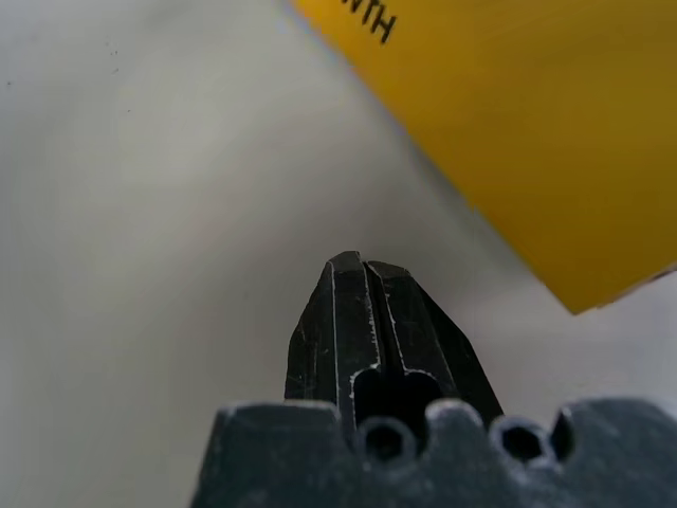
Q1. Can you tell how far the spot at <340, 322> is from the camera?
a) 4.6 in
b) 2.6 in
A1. b

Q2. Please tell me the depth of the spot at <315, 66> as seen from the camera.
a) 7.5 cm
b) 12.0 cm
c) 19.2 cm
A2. b

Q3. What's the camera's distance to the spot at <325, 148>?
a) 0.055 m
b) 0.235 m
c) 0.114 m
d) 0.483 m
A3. c

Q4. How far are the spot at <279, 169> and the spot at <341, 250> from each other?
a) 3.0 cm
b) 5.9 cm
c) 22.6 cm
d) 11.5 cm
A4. a

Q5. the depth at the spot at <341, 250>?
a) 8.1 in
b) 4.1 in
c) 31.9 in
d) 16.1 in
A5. b

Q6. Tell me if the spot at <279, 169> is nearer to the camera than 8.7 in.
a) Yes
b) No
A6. a

